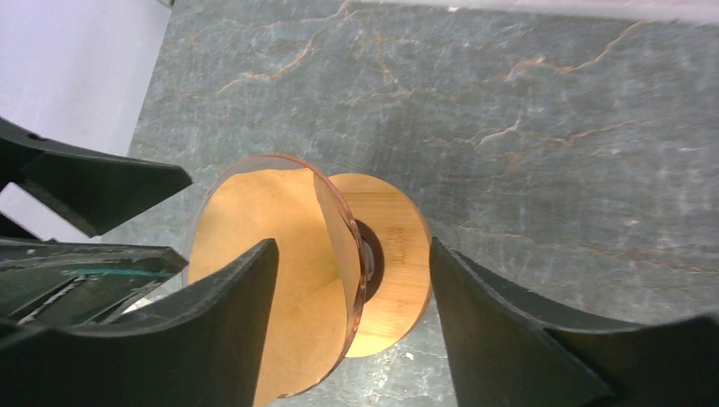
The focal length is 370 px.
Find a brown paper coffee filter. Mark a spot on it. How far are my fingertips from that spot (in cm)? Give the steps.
Where the fingertips would meet: pixel (352, 247), depth ≈ 14.9 cm
Brown paper coffee filter: pixel (281, 203), depth ≈ 17.4 cm
Ahead = object depth - fingertip depth = 17.4 - 14.9 = 2.5 cm
Right of the fingertips ≈ -3.4 cm
Down from the fingertips ≈ -1.8 cm
Distance = sqrt(ahead^2 + right^2 + down^2) = sqrt(2.5^2 + (-3.4)^2 + (-1.8)^2) = 4.6 cm
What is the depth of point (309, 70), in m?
0.465
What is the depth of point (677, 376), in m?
0.039
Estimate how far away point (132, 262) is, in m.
0.154
